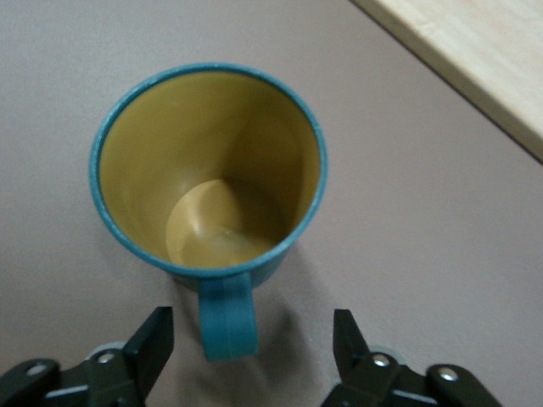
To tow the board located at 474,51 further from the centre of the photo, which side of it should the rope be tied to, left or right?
Right
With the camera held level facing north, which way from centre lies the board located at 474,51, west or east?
East
